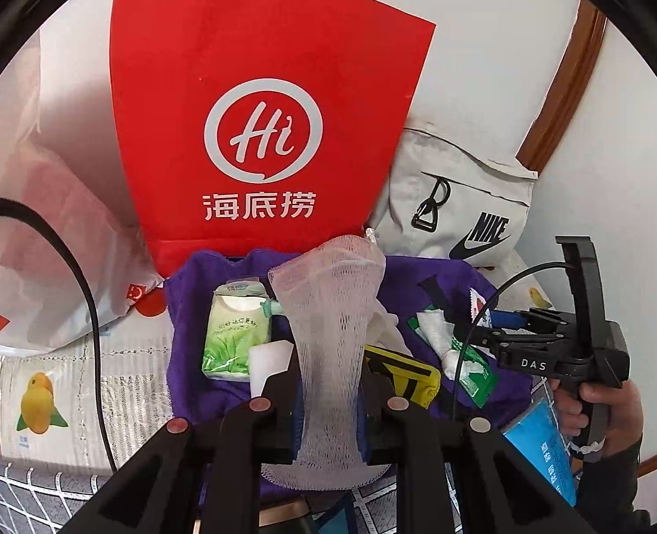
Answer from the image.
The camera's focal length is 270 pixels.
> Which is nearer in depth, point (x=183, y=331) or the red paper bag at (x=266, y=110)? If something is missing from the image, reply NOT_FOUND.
The red paper bag at (x=266, y=110).
